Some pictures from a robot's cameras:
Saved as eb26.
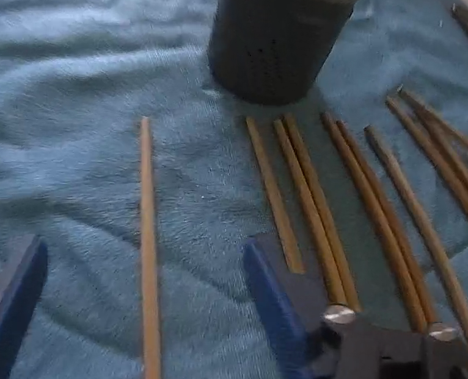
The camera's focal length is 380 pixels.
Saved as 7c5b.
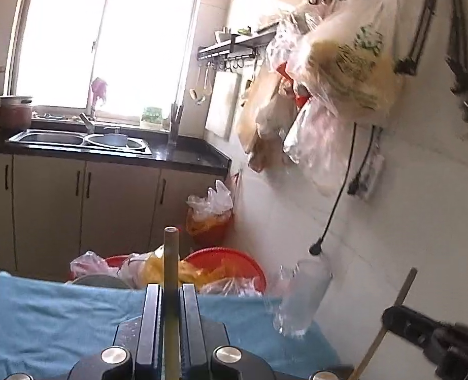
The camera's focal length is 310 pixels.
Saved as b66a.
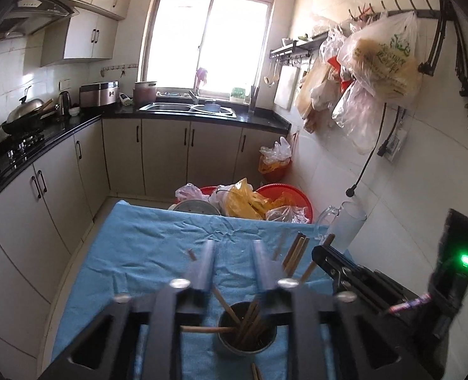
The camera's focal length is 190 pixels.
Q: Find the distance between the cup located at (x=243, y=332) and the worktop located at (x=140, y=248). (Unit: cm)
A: Approximately 29.4 cm.
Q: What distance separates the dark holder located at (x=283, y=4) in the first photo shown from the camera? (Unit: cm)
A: Approximately 16.5 cm.
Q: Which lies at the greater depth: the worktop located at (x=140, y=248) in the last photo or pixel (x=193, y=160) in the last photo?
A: Pixel (x=193, y=160) in the last photo.
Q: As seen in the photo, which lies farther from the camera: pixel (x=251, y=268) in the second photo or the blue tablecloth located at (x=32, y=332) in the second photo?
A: Pixel (x=251, y=268) in the second photo.
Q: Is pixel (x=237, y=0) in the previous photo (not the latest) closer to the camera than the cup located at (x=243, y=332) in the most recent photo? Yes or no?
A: No.
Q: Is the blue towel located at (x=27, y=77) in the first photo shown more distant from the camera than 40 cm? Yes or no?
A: No.
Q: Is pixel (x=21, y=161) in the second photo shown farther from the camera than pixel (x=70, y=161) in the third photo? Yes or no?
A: Yes.
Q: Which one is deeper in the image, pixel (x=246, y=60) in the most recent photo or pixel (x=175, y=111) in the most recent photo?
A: Pixel (x=246, y=60) in the most recent photo.
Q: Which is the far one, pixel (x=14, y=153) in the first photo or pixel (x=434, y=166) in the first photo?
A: Pixel (x=434, y=166) in the first photo.
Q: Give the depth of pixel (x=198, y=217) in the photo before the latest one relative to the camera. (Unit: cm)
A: Approximately 138.7 cm.
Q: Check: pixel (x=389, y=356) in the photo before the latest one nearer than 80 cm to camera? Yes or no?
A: Yes.
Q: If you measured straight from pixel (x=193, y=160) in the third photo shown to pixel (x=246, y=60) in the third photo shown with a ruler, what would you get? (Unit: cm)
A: Approximately 112.2 cm.
